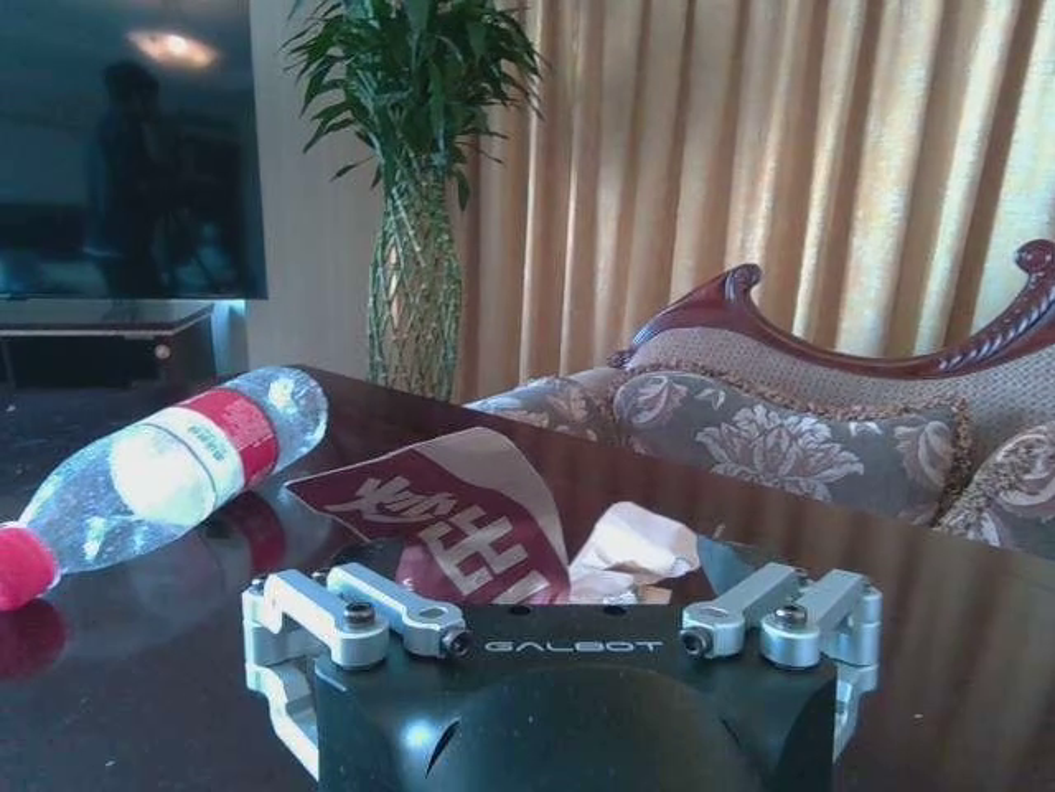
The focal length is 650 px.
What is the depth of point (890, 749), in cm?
20.5
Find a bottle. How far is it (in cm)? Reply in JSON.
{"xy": [134, 490], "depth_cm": 30.1}
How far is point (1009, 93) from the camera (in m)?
1.609
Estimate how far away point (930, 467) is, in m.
1.175
